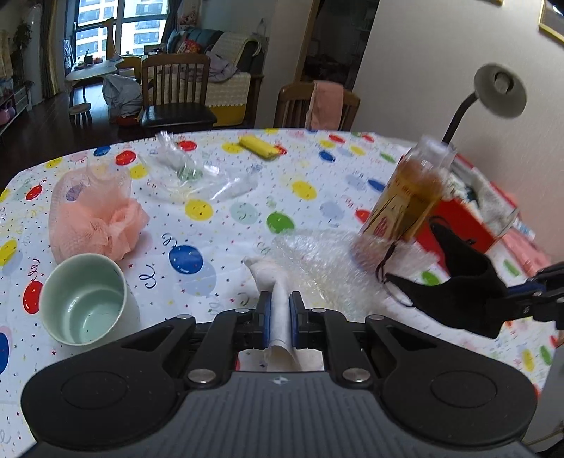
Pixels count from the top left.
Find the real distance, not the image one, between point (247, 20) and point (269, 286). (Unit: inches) approx 99.1 in
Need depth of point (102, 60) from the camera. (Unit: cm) 247.8 cm from the camera.
